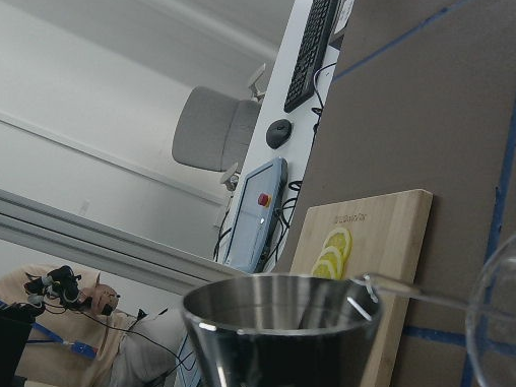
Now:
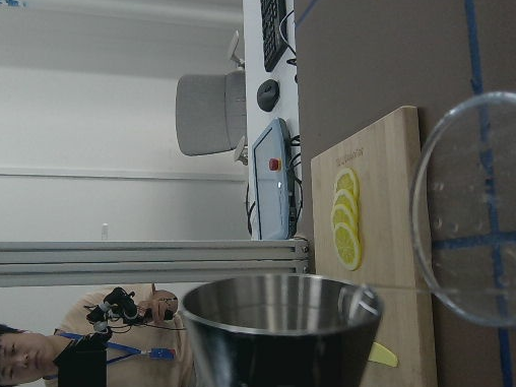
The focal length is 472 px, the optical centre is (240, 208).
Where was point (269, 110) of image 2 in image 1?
[275, 147]
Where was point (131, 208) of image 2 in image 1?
[103, 193]
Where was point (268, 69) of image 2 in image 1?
[287, 109]
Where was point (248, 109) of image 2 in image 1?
[253, 139]
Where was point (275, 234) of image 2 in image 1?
[241, 266]
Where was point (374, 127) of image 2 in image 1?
[384, 199]
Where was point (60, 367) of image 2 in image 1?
out of view
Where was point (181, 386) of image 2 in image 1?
[92, 386]
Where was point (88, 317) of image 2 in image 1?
[26, 286]
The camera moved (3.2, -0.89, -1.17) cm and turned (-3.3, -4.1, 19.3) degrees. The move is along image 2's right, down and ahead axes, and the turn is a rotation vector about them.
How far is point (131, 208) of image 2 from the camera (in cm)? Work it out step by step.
Same point in image 1: (103, 193)
Lens distortion: small
Corrected for the turn = (103, 193) rotated by (3.3, 4.1, -19.3) degrees = (136, 207)
Parallax in x = 136 - 131 = 5 px, too small to triangulate
Depth ≈ 263.7 cm
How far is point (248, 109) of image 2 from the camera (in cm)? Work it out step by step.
Same point in image 1: (253, 139)
Lens distortion: small
Corrected for the turn = (253, 139) rotated by (3.3, 4.1, -19.3) degrees = (258, 105)
Parallax in x = 258 - 248 = 10 px
Pixels from centre = 258 - 240 = 18 px
Depth = (focal length · move right - pixels from centre · move ahead) / parallax = (472 · 3.2 - 18 · (-1.17)) / 10 = (1510.4 - (-21.06)) / 10 = 1531.46 / 10 = 153.1 cm
